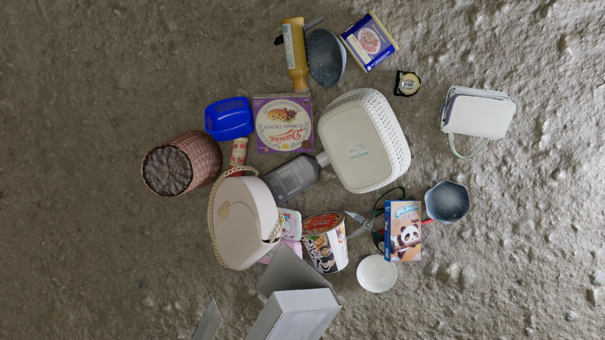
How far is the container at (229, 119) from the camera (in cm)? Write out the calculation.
Edge pixels: (204, 119), (253, 119)
Actual span ~ 12.1 cm
Span in the image = 253 - 204 = 49 px
Focal length ~ 430 px
Depth = focal length * actual span / span in the image = 430 * 12.1 / 49 = 106.2 cm
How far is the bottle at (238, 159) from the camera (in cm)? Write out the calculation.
Edge pixels: (241, 137), (235, 176)
Actual span ~ 10.1 cm
Span in the image = sqrt((241 - 235)**2 + (176 - 137)**2) = 39 px
Depth = focal length * actual span / span in the image = 430 * 10.1 / 39 = 111.4 cm
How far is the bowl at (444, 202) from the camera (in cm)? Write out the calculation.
Edge pixels: (424, 201), (470, 201)
Actual span ~ 11.4 cm
Span in the image = 470 - 424 = 46 px
Depth = focal length * actual span / span in the image = 430 * 11.4 / 46 = 106.6 cm
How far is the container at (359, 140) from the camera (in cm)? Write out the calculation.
Edge pixels: (341, 95), (386, 185)
Actual span ~ 24.0 cm
Span in the image = sqrt((386 - 341)**2 + (185 - 95)**2) = 101 px
Depth = focal length * actual span / span in the image = 430 * 24.0 / 101 = 102.2 cm
